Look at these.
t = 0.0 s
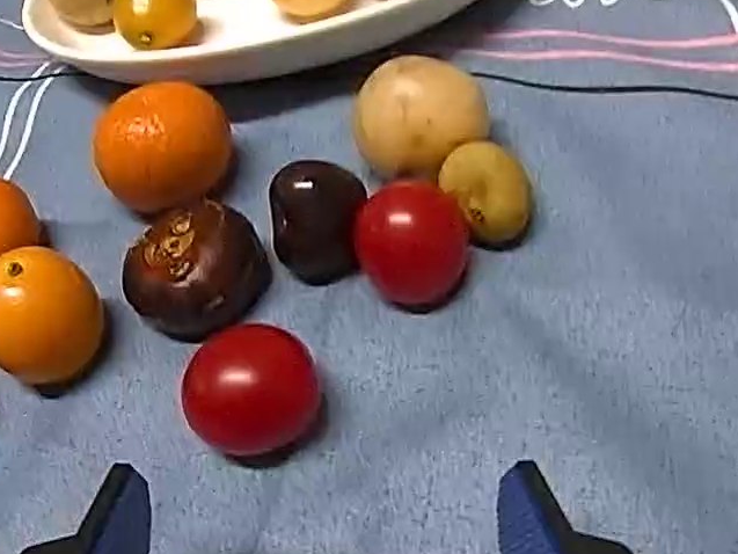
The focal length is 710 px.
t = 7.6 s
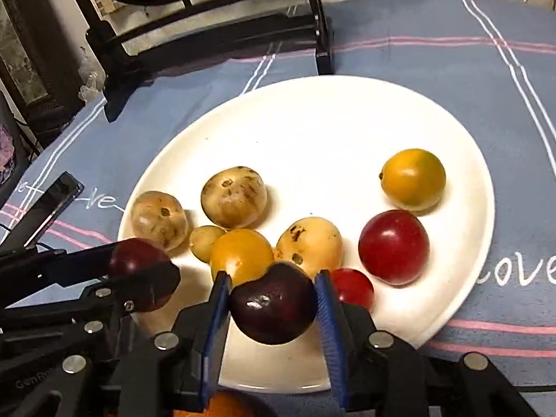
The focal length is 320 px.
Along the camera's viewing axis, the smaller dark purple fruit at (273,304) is 10.4 cm out.
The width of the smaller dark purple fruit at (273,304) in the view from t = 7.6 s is 3.1 cm.
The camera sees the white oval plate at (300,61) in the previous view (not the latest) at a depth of 24.1 cm.
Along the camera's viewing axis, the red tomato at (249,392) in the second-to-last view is 15.6 cm out.
